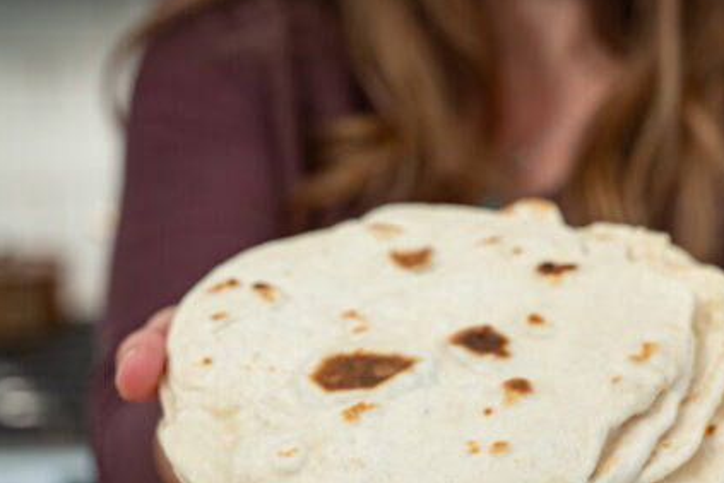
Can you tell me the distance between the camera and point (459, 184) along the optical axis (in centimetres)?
116

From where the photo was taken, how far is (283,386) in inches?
29.0

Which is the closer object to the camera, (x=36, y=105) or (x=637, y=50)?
(x=637, y=50)

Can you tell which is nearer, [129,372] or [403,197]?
[129,372]

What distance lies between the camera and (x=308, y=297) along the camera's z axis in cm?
81

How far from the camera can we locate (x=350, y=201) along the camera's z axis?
1.18 metres

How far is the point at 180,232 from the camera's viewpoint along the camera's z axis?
1.08m

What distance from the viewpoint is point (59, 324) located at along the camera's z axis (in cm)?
250

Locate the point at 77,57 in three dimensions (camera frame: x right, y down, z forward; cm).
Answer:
(-49, -32, 269)

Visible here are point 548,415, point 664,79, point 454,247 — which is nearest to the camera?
point 548,415

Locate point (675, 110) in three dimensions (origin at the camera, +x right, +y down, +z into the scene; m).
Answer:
(0.24, -0.10, 1.13)

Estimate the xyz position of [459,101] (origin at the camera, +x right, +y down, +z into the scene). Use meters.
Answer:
(0.08, -0.11, 1.22)

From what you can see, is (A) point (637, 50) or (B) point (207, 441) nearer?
(B) point (207, 441)

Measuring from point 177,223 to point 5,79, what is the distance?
5.57 ft

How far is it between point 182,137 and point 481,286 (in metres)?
0.41

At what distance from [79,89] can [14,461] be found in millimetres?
894

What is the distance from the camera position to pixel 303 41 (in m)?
1.23

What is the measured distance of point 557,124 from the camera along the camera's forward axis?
1241 millimetres

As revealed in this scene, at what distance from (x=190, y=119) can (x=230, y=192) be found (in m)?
0.07

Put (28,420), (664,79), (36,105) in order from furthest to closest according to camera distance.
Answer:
(36,105) > (28,420) > (664,79)

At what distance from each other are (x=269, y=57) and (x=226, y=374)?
491 mm

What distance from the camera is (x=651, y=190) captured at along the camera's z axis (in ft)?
3.70

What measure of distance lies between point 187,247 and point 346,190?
151mm
